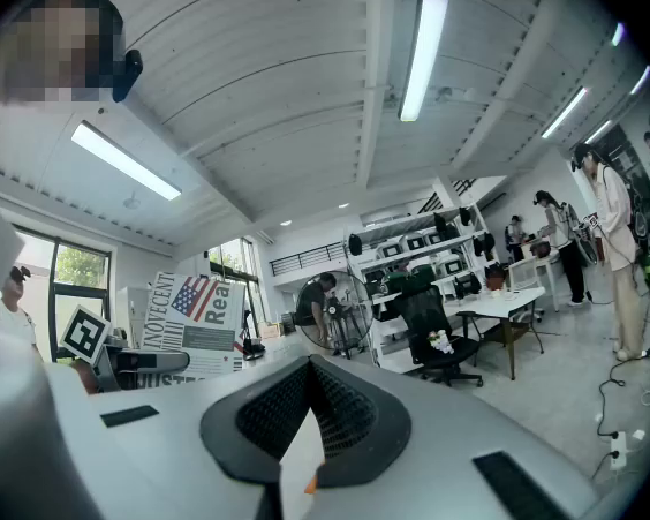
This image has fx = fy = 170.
From this vantage point, how far off is the spot at pixel column 225, row 239? No need to be exact.
~10 feet
From the viewpoint of this shot, is the spot at pixel column 383, row 236 under 7 feet away? Reply YES or NO.
NO
Range to the spot at pixel column 424, row 352? No need to be exact.
~5 feet
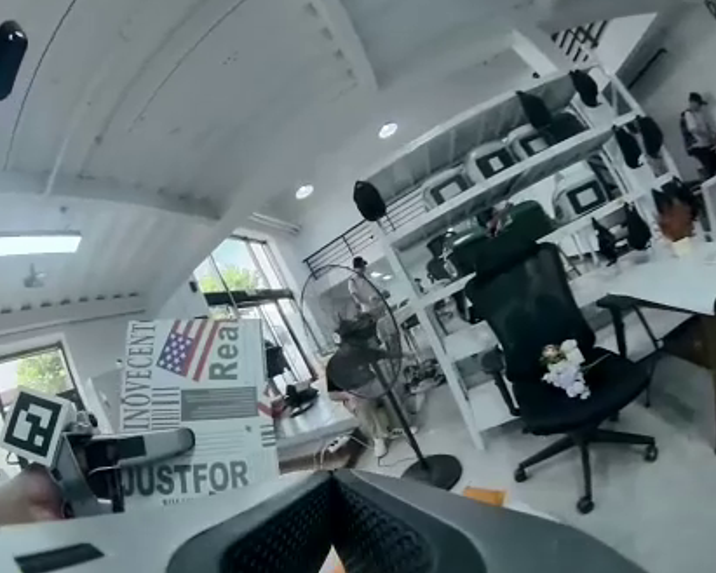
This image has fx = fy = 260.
From this vantage point, how far off is the spot at pixel column 243, row 115? No need to be exact.
~6 feet
From the viewpoint of this shot, is the spot at pixel column 202, row 239 under 4 feet away? Reply YES or NO.
NO
Range to the spot at pixel column 81, row 305? No need to be exact.
~8 feet
